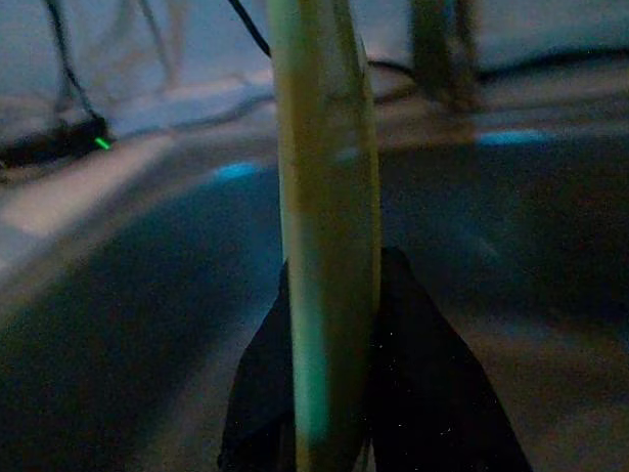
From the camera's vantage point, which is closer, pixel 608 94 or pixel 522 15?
pixel 608 94

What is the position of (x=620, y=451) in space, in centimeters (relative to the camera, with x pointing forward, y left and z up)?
(26.3, -19.7, -13.8)

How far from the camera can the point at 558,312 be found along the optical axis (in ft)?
1.017

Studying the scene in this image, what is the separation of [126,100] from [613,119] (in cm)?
46.9

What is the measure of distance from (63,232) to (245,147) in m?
0.167

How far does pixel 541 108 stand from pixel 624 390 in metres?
0.205

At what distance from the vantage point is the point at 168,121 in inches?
17.96

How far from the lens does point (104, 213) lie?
34.6 centimetres

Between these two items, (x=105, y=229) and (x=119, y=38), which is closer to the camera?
(x=105, y=229)

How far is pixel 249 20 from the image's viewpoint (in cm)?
30.9

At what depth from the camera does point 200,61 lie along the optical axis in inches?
16.24

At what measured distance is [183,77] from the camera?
431mm

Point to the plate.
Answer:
[325,224]

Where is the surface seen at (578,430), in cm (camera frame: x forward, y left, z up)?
(27.7, -18.0, -13.2)

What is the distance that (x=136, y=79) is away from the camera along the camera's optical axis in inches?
17.62

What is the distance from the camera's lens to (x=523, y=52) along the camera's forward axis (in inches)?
12.09

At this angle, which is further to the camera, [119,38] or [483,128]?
[119,38]
